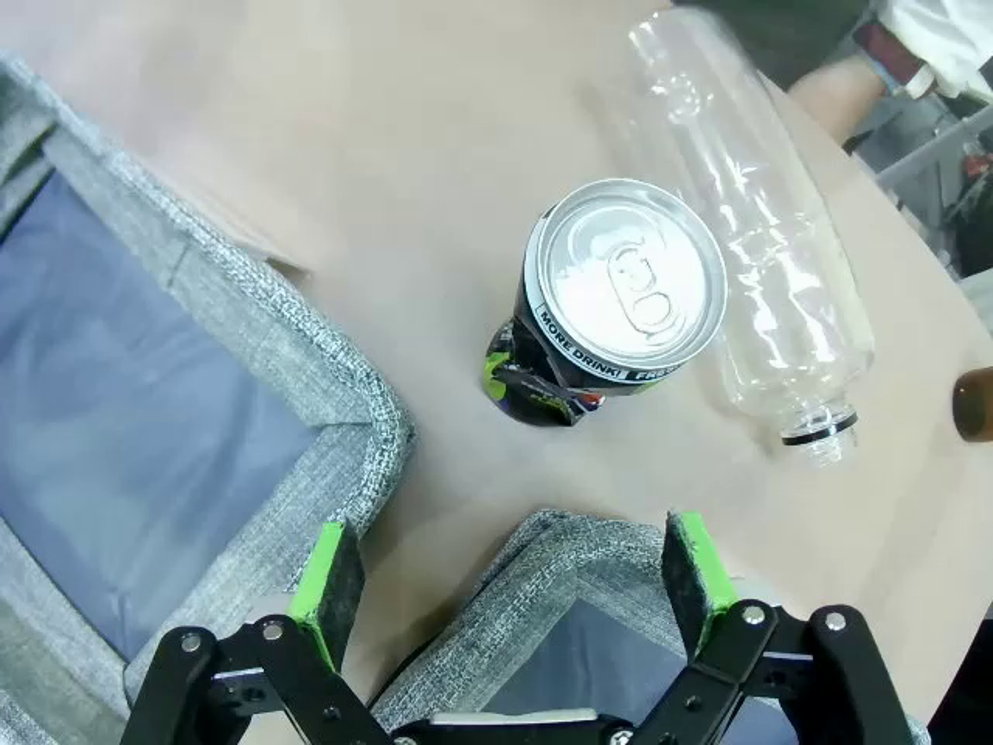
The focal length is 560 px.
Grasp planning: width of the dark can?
52mm

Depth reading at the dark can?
141mm

